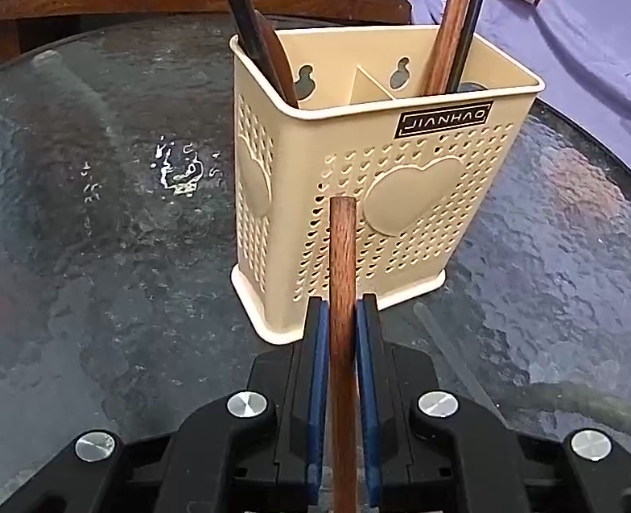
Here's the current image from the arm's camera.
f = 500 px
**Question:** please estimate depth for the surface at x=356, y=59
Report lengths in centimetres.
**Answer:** Roughly 23.9 centimetres from the viewpoint.

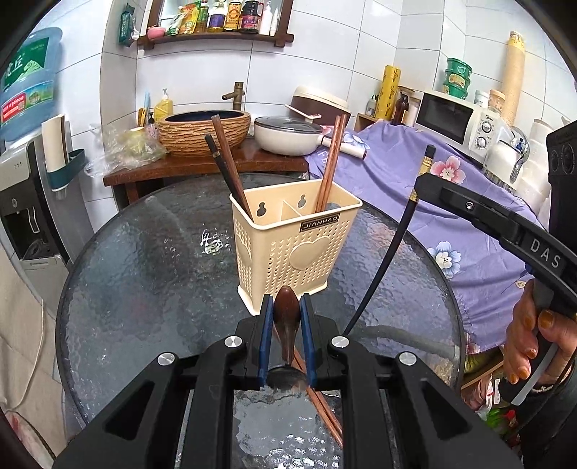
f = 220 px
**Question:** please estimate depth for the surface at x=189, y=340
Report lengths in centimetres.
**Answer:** Roughly 24.8 centimetres from the viewpoint.

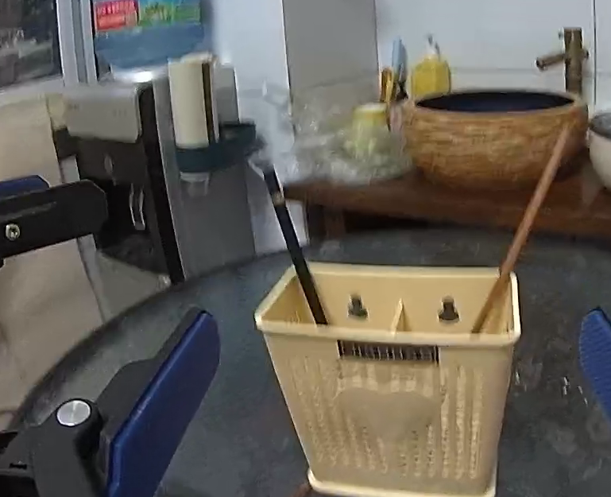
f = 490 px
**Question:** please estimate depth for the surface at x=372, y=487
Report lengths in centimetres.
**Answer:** Roughly 32.2 centimetres from the viewpoint.

